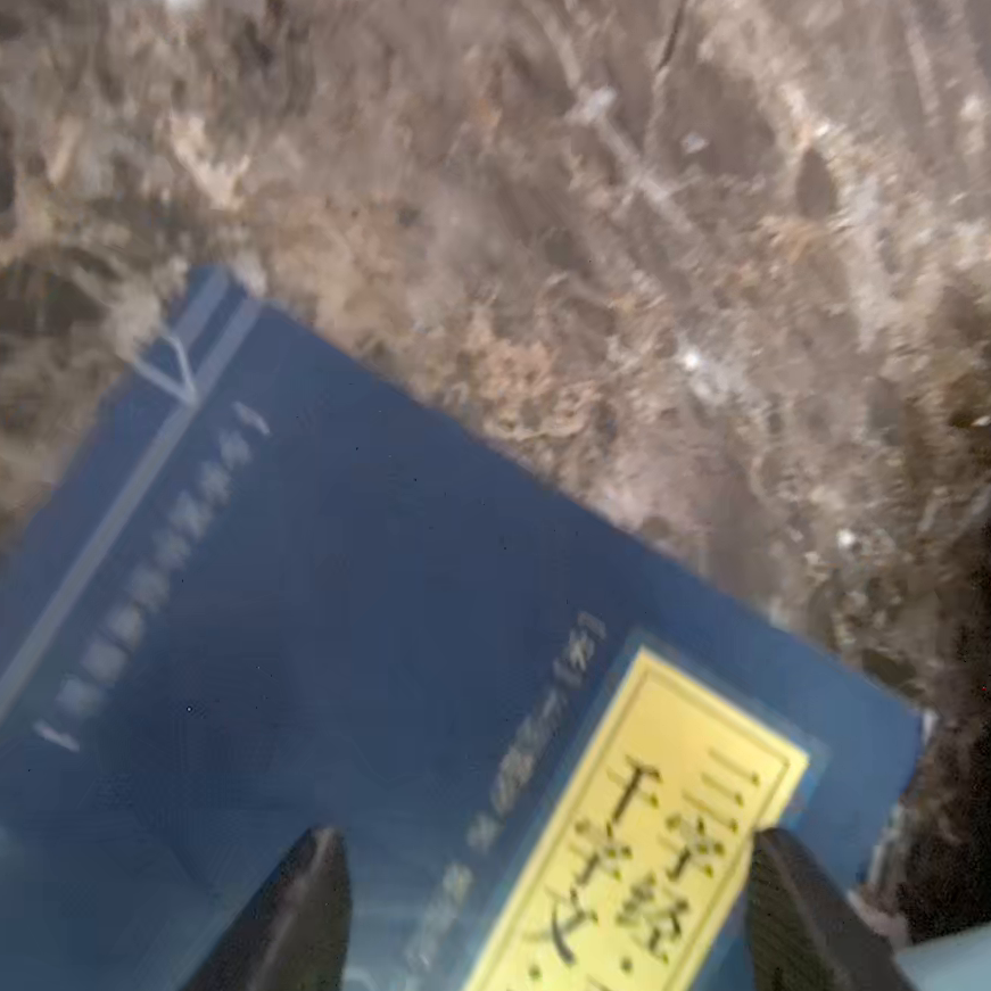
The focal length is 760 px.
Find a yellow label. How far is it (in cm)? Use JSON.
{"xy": [687, 774], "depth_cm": 13.0}
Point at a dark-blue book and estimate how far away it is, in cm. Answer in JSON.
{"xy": [300, 622], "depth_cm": 11.7}
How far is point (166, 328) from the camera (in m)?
0.12
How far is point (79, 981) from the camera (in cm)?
10.6
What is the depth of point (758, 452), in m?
0.17
